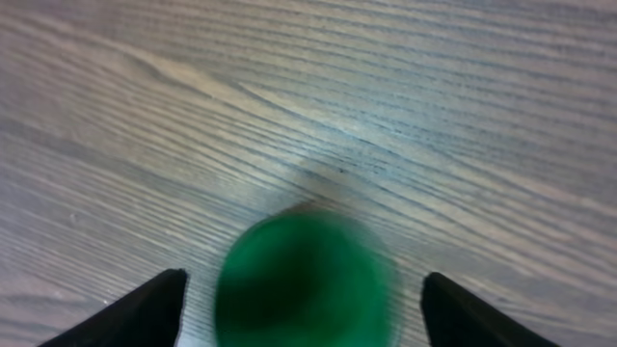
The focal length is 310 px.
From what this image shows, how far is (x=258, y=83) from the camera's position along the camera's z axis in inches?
7.88

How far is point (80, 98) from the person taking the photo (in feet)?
0.679

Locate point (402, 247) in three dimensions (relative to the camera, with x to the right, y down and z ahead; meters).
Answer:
(0.059, 0.046, 0.190)

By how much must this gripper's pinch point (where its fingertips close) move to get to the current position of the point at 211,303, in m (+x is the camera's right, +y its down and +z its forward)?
(-0.059, 0.047, 0.100)

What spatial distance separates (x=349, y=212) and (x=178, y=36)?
16.0 cm

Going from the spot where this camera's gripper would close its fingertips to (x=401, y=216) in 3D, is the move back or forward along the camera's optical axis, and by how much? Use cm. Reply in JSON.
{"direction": "forward", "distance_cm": 9.6}

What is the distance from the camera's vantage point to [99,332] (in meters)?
0.059

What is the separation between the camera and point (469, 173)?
0.190 m

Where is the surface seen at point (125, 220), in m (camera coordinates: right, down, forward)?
(-0.117, 0.031, 0.201)

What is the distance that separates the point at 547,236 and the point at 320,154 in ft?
0.475

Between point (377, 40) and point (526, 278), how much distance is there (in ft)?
0.560

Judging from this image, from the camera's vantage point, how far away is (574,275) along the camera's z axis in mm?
184

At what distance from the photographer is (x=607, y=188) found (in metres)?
0.185

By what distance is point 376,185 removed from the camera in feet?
0.633

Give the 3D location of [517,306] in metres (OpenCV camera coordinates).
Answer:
(0.126, 0.081, 0.185)

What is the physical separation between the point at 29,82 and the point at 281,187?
0.612 feet

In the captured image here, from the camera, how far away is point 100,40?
0.683ft

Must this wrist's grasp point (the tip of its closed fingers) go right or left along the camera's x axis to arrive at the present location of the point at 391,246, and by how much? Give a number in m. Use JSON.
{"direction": "right", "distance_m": 0.053}

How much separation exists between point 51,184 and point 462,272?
269mm

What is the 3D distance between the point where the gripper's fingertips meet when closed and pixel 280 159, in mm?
112

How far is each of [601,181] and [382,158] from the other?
0.130 meters

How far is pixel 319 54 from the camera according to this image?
0.199 meters
